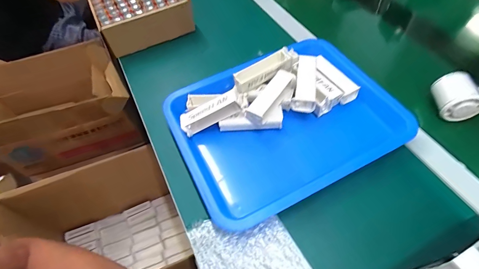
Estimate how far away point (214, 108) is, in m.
0.41
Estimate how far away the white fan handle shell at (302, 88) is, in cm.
43.7
